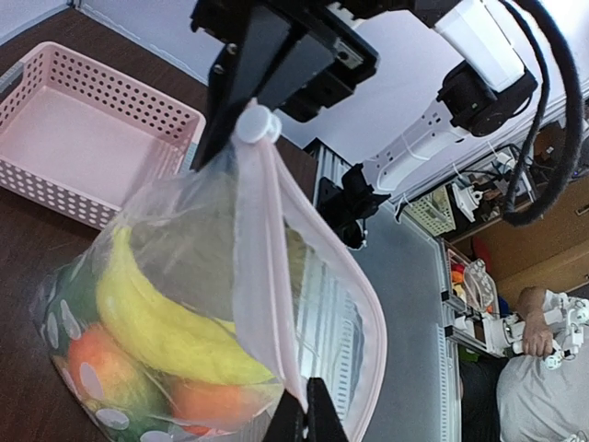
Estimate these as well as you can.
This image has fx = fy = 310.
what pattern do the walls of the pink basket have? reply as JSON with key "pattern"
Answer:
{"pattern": "rows of small round holes"}
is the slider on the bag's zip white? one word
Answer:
Yes
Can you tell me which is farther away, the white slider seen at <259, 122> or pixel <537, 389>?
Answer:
Pixel <537, 389>
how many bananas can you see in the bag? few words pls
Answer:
one banana
